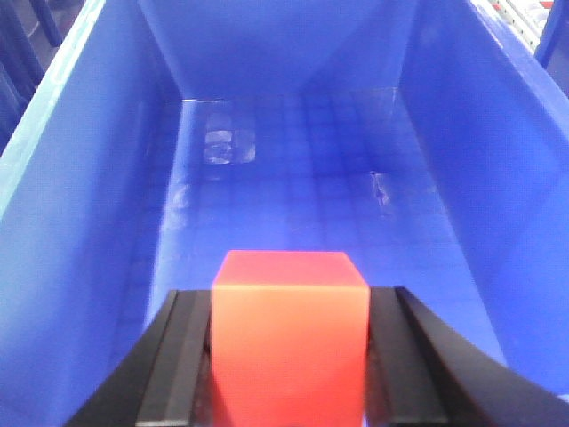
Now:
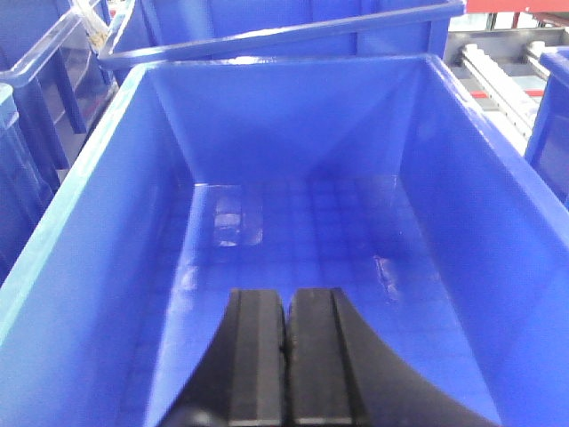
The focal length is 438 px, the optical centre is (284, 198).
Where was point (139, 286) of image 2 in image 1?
[130, 203]
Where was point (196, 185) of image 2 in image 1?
[184, 101]
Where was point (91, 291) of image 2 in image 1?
[78, 207]
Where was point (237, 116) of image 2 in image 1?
[225, 23]
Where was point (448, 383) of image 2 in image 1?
[441, 291]
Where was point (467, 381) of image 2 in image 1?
[460, 288]
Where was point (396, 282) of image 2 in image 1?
[392, 196]
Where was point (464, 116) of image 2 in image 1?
[473, 15]
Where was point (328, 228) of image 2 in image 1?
[323, 143]
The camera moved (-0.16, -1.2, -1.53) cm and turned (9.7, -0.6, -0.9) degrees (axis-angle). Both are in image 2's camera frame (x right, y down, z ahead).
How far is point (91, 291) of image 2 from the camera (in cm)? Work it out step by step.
Same point in image 1: (78, 207)
Lens distortion: small
Corrected for the turn = (78, 207) rotated by (-9.7, 0.6, 0.9) degrees = (79, 279)
Disparity in x = 79 - 91 = -12 px
Pixels from centre = 79 - 284 = -205 px
Depth = (focal length * move right - pixels from centre * move ahead) / disparity = (438 * (-0.16) - (-205) * (-1.53)) / (-12) = (-70.08 - 313.65) / (-12) = -383.73 / (-12) = 32.0 cm
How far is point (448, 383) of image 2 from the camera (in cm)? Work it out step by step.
Same point in image 1: (441, 291)
Lens distortion: small
Corrected for the turn = (441, 291) rotated by (-9.7, 0.6, 0.9) degrees = (453, 375)
Disparity in y = 375 - 383 = -8 px, too small to triangulate
Depth by eye ~ 36.8 cm
